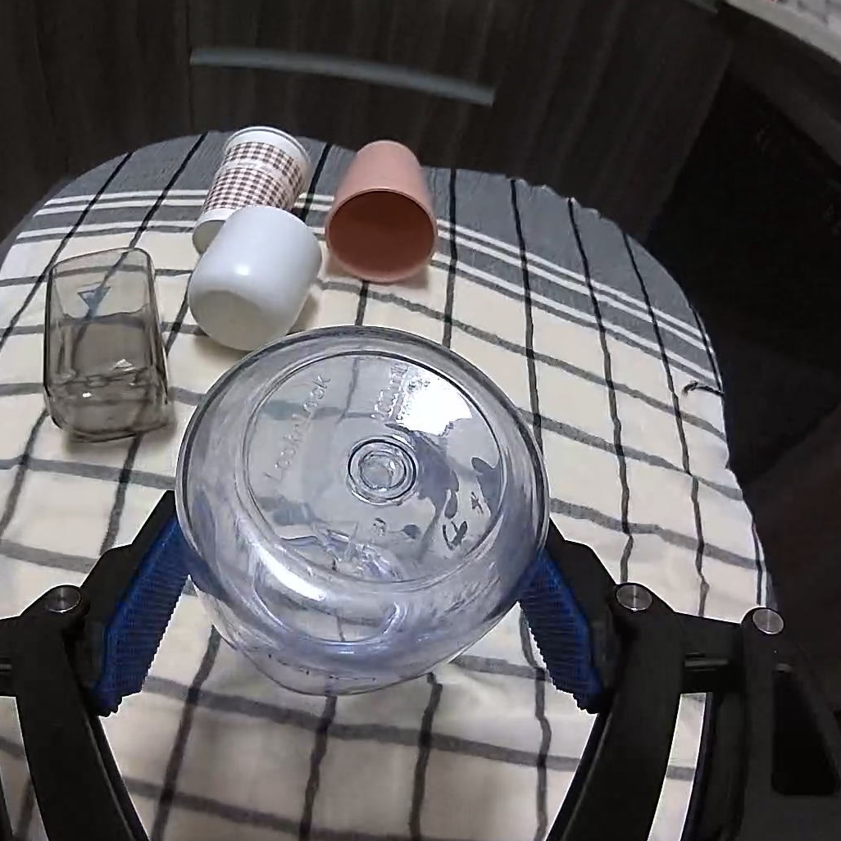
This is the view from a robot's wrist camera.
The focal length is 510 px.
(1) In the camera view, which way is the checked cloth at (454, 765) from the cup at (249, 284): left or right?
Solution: right
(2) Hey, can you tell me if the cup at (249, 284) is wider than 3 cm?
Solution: yes
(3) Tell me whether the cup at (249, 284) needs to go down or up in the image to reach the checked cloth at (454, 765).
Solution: down
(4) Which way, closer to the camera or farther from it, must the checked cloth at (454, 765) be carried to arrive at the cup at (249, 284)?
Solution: farther
